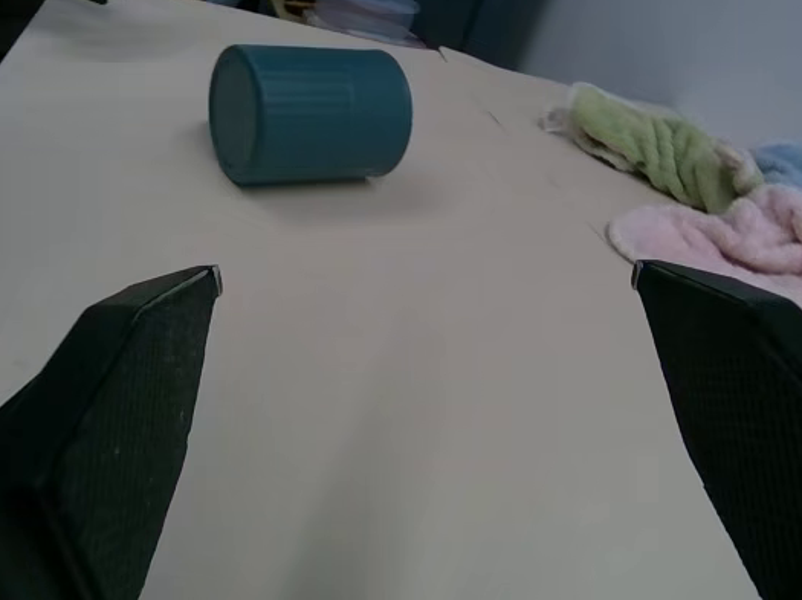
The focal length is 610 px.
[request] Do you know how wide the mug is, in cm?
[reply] About 7.5 centimetres
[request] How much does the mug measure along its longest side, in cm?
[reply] About 11.9 centimetres
